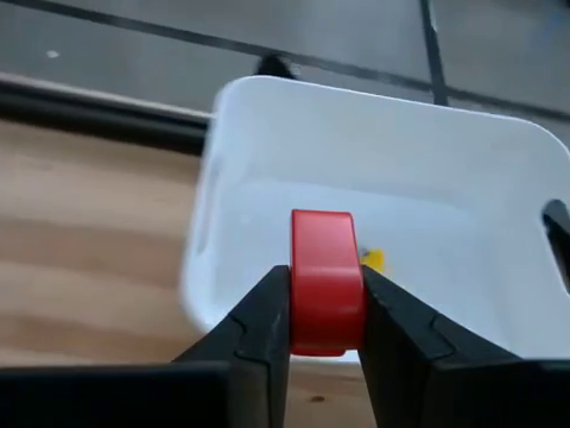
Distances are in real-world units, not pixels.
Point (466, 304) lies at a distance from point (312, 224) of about 0.165 metres.
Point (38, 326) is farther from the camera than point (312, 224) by 0.093 metres.
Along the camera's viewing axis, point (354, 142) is 0.228 metres out.
